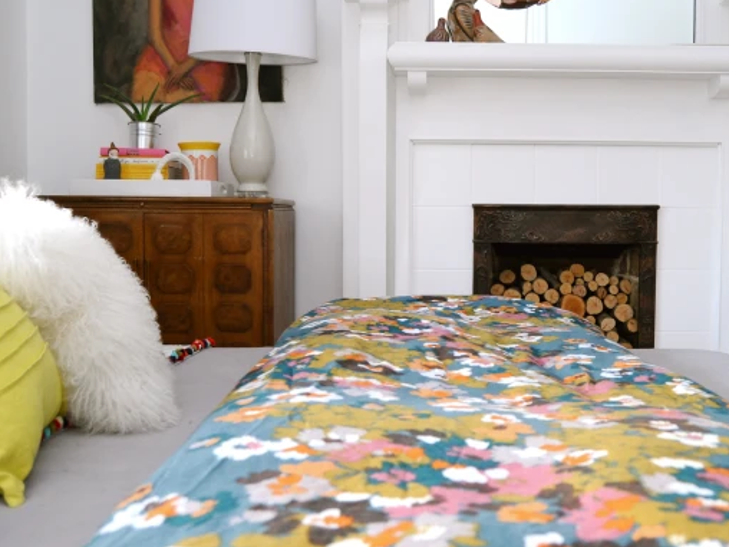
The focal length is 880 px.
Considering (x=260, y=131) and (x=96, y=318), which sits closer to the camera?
(x=96, y=318)

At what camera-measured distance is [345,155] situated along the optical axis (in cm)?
332

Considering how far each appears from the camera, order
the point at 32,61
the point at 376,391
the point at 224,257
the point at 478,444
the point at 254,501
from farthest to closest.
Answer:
the point at 32,61
the point at 224,257
the point at 376,391
the point at 478,444
the point at 254,501

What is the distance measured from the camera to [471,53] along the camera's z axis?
3.13 metres

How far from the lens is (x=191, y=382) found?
4.90 ft

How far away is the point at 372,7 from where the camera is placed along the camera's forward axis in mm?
3203

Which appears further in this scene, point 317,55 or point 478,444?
point 317,55

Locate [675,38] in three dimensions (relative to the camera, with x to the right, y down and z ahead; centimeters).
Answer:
(124, -94, 342)

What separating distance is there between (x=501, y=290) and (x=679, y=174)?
0.81 meters

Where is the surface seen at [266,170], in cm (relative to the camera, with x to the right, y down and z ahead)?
(-36, -38, 328)

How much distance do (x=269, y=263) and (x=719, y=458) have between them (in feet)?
7.90

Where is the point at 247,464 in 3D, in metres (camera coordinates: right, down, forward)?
(-0.10, 0.16, 0.75)

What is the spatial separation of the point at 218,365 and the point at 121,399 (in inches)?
18.5

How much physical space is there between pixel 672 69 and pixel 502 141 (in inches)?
26.2

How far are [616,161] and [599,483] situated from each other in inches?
109

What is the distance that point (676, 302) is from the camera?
3.29 m

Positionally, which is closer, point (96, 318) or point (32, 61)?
point (96, 318)

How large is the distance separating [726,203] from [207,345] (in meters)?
2.23

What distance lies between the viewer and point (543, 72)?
317 centimetres

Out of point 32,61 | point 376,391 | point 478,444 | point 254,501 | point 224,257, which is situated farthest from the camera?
point 32,61

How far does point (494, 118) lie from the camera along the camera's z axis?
331cm

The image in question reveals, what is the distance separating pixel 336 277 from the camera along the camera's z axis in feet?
11.8

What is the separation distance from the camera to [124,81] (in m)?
3.56
